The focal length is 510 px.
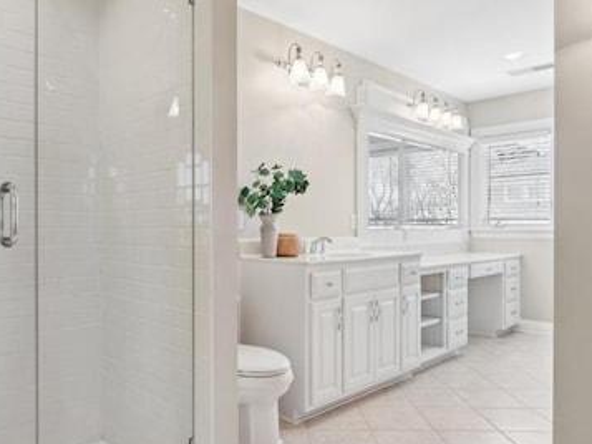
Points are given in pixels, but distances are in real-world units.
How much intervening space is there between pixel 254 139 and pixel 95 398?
179 centimetres

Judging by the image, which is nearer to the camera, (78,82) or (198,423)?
(198,423)

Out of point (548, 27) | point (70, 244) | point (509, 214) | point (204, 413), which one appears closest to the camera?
point (204, 413)

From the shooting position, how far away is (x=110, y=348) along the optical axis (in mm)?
2295

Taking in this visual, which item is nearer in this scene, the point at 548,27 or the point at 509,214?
the point at 548,27

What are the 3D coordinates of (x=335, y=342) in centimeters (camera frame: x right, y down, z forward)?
(22, 68, 293)

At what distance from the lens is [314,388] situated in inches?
110

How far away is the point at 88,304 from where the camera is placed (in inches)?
91.3

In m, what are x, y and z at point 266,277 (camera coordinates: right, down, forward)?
(-0.18, 0.32, 2.91)

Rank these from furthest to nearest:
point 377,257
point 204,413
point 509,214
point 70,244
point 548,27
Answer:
point 509,214 > point 548,27 > point 377,257 > point 70,244 > point 204,413

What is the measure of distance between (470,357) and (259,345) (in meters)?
2.19

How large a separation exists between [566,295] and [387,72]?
3.09m

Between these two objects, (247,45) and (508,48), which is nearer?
(247,45)

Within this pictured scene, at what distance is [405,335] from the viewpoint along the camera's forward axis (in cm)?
351

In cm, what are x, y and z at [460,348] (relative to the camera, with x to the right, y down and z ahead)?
(136, 107, 445)

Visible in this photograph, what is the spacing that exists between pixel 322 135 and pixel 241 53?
0.92 meters

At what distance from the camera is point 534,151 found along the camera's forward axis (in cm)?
540

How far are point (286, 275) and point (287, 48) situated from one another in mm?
1673

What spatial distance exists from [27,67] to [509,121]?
474 centimetres

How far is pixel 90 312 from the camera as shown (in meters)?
2.32

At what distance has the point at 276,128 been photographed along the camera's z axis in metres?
3.44

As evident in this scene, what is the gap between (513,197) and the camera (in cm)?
552

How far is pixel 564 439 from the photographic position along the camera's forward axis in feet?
6.26
